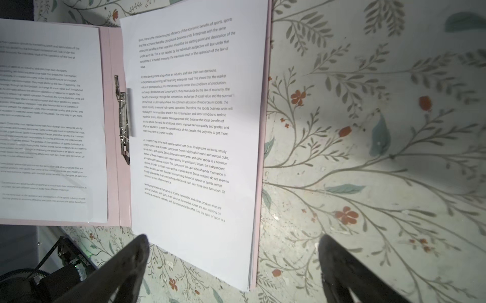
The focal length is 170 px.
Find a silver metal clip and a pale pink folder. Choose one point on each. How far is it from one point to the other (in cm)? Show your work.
Silver metal clip: pixel (120, 94), depth ≈ 24.6 cm
Pale pink folder: pixel (110, 35), depth ≈ 26.3 cm
Gap in the image plane ≈ 9.5 cm
Depth gap = 26.3 - 24.6 = 1.7 cm
Straight-line distance = sqrt(gap in the image plane^2 + depth gap^2) = sqrt(9.5^2 + 1.7^2) = 9.7 cm
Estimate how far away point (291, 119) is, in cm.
16.1
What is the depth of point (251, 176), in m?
0.18
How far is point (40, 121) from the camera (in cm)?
27.8
